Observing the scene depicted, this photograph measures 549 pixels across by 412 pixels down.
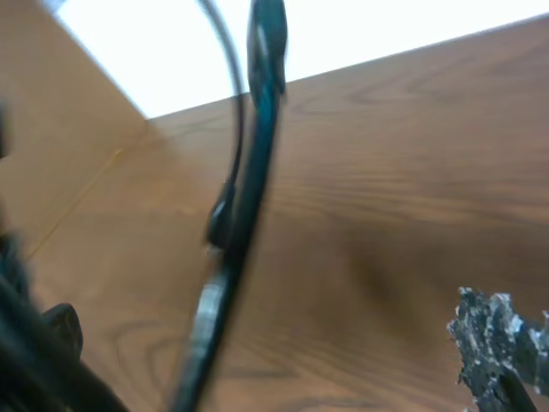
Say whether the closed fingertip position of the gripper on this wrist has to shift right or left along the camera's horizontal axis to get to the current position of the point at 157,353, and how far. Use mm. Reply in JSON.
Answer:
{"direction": "left", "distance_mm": 140}

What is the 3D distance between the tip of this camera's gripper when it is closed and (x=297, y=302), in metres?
0.309

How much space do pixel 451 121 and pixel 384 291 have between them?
0.236 meters

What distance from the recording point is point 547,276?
11.62 inches

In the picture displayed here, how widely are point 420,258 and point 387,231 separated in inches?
1.95

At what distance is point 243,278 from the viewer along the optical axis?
0.458m

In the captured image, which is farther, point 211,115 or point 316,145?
point 211,115

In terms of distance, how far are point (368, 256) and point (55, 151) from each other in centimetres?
86.4

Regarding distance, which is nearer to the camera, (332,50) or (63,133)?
(332,50)

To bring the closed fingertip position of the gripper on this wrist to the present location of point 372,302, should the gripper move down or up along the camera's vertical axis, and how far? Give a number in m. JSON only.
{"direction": "down", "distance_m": 0.057}

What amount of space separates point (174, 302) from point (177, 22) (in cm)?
58.8

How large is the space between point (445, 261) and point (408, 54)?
0.395 metres

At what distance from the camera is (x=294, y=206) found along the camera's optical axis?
50.0 cm

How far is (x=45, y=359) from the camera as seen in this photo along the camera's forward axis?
0.252ft

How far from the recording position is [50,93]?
904 millimetres

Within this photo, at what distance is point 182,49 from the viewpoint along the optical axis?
0.821 meters

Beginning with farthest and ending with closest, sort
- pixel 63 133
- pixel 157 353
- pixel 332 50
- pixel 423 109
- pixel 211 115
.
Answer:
pixel 63 133, pixel 211 115, pixel 332 50, pixel 423 109, pixel 157 353

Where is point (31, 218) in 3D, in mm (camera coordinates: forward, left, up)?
(881, 596, -29)

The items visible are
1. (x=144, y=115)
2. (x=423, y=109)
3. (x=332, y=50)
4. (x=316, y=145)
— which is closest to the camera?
(x=423, y=109)

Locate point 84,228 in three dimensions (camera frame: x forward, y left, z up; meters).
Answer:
(0.805, 0.423, -0.050)

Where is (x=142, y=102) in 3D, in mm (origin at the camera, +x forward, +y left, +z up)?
(1046, 379, 297)

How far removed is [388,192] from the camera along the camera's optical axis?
433mm

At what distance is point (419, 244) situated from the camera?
0.369 metres

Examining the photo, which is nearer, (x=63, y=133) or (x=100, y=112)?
(x=63, y=133)

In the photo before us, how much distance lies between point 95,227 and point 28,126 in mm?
331

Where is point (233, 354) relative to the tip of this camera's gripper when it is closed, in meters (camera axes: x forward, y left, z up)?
(0.297, 0.039, -0.123)

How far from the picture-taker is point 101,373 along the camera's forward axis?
1.565 ft
